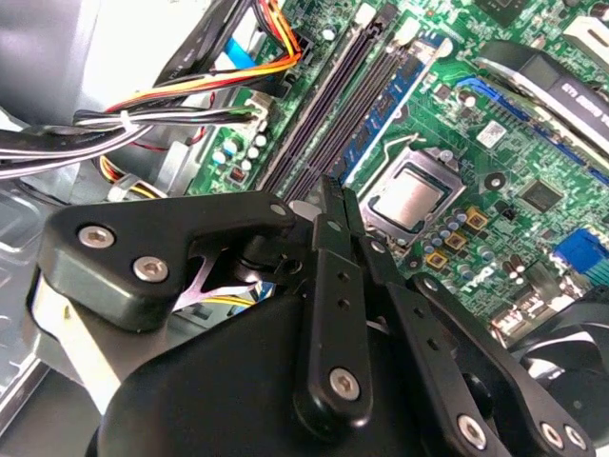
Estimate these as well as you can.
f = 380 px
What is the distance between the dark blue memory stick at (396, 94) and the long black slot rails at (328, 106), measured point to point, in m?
It's about 0.044 m.
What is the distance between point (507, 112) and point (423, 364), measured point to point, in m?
It's about 0.176 m.
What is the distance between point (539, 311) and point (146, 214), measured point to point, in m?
It's about 0.278 m.
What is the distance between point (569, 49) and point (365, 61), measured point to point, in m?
It's about 0.100 m.
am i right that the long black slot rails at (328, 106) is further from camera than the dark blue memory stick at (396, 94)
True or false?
True.
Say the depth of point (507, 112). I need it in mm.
I'd estimate 203 mm.
